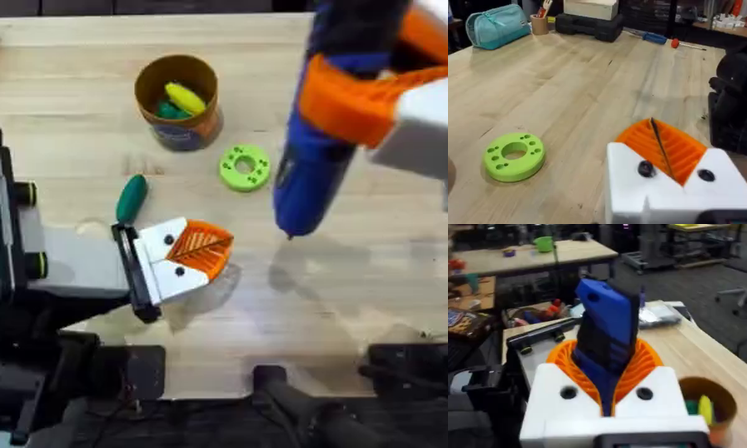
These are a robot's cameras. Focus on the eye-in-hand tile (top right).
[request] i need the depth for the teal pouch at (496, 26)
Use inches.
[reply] Looks like 26.7 in.
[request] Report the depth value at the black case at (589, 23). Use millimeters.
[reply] 821 mm from the camera.
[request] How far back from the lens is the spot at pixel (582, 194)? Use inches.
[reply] 12.3 in.
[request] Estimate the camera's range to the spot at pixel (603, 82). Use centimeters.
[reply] Looks like 57.0 cm.
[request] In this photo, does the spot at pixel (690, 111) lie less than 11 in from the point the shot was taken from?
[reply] No
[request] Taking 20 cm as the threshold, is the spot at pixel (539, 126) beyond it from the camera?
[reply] Yes
